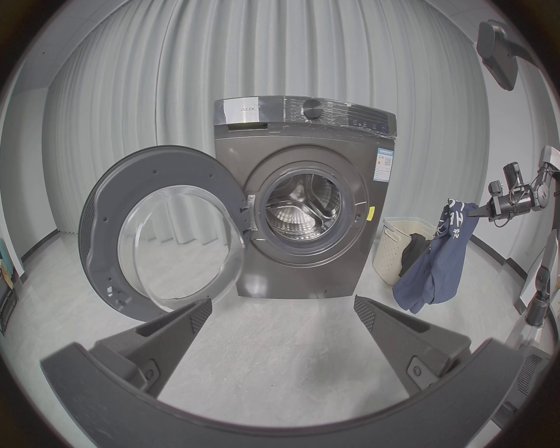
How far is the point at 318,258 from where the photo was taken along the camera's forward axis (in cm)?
59.3

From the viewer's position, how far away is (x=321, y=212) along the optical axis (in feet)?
2.690

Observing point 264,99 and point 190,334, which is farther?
point 264,99

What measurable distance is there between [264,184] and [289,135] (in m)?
0.168

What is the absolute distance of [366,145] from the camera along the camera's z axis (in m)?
0.403

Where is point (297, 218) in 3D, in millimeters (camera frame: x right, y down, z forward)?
(102, -28, 832)

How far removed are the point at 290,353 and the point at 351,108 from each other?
880mm

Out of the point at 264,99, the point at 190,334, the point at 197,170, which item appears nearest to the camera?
the point at 190,334

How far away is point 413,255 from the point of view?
587 millimetres

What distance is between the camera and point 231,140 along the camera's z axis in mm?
409

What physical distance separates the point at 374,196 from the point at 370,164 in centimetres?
11.6

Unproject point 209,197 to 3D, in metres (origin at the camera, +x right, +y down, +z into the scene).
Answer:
(-0.172, -0.065, 0.347)

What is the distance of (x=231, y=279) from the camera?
0.375 meters

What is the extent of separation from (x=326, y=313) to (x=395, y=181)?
1061 millimetres

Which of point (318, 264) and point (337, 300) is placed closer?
point (318, 264)

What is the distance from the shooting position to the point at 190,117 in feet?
2.353

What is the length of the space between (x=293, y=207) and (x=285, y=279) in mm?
380

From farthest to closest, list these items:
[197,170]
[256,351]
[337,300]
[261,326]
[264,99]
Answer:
1. [337,300]
2. [261,326]
3. [256,351]
4. [264,99]
5. [197,170]

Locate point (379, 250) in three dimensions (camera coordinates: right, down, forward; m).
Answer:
(0.634, 0.172, 0.843)

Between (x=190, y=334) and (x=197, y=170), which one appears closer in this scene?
(x=190, y=334)

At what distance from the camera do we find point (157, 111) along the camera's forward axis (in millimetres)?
666

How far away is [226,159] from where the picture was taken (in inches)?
17.20

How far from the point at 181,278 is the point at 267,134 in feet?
1.512
